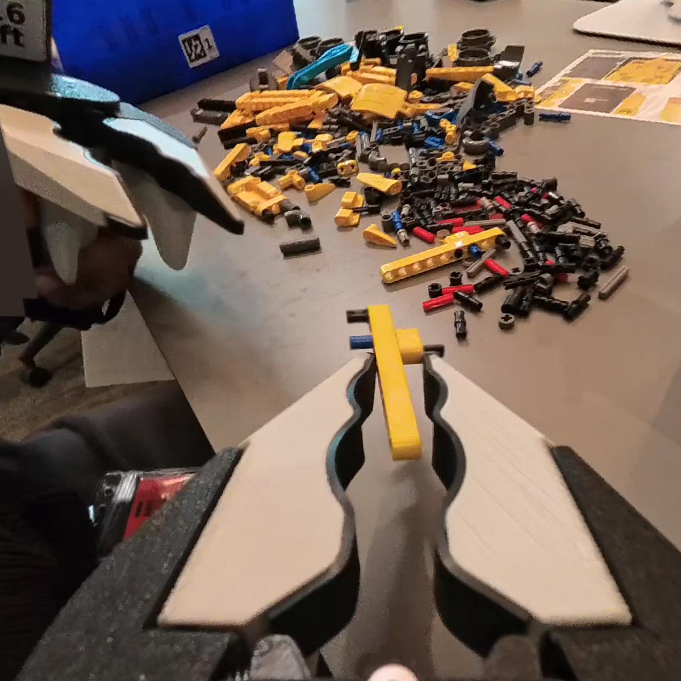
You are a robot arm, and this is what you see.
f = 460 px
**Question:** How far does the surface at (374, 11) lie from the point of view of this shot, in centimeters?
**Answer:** Close to 71.1 centimeters.

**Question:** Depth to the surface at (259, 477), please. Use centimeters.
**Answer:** About 8.8 centimeters from the camera.

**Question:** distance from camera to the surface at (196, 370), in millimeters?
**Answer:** Roughly 241 millimeters.

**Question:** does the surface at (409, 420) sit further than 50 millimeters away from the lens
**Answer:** yes

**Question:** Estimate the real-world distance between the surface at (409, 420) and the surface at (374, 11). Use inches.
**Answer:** Approximately 29.7 inches.

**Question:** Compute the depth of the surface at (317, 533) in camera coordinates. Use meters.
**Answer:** Maybe 0.074 meters.

